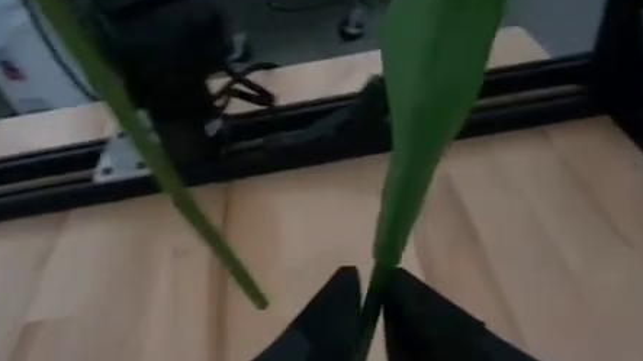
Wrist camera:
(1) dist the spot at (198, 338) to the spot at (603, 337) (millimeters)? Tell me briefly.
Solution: It's about 239 mm.
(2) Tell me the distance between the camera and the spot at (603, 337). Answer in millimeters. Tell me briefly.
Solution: The spot at (603, 337) sits about 250 mm away.
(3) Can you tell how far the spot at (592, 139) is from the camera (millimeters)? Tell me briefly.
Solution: About 374 mm from the camera.
